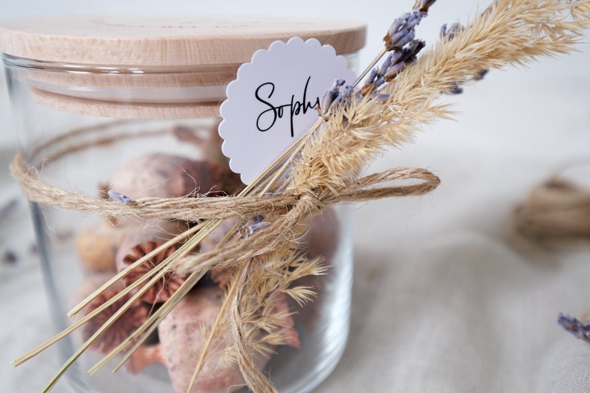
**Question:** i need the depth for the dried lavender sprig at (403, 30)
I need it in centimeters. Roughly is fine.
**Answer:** 24 cm

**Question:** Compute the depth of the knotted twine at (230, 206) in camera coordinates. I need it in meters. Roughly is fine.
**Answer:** 0.24 m

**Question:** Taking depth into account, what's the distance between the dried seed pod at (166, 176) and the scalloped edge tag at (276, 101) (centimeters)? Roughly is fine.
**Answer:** 4 cm

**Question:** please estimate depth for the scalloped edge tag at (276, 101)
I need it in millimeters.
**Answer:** 255 mm

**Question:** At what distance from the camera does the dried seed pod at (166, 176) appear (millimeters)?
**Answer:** 263 mm

